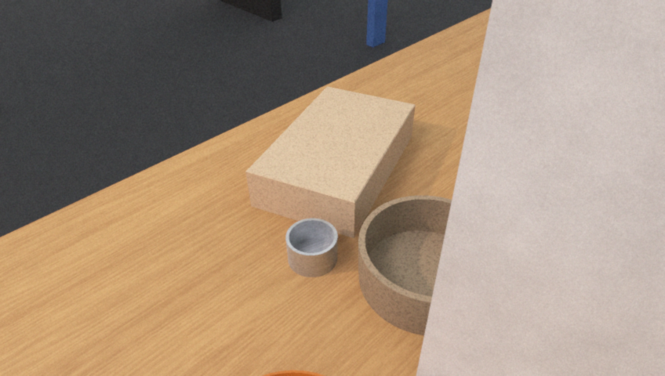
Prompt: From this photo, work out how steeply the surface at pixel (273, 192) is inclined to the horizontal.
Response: 90°.

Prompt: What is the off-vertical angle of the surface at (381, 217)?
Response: 1°.

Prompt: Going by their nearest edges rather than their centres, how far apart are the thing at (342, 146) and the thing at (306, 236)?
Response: 11 mm.

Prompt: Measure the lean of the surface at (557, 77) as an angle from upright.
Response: 0°.

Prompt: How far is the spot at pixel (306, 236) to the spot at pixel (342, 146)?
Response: 78 mm.

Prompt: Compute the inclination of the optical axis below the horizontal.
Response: 40°.

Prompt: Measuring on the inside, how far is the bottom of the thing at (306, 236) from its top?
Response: 18 mm.

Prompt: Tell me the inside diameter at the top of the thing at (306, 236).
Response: 30 mm.

